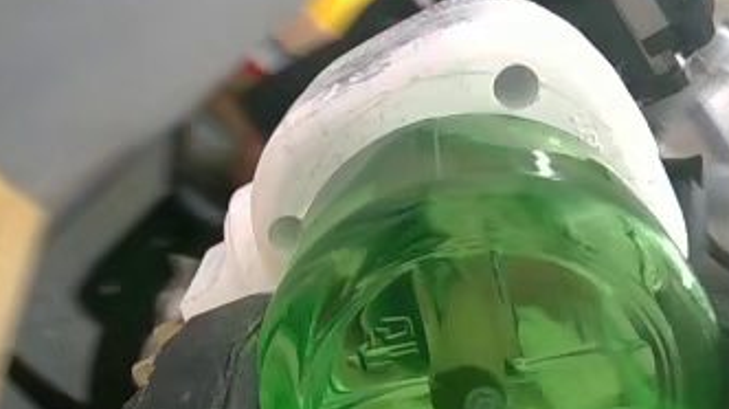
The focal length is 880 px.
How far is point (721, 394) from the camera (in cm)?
7.9
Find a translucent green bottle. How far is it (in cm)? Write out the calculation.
Location: (492, 372)
Endpoints: (262, 348), (714, 348)
Size in the image = 714 - 262 = 452 px
True size ≈ 4.0 cm
Distance from the camera = focal length × true size / size in the image = 880 × 4.0 / 452 = 7.8 cm
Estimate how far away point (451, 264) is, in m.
0.077
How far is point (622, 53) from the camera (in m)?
0.193
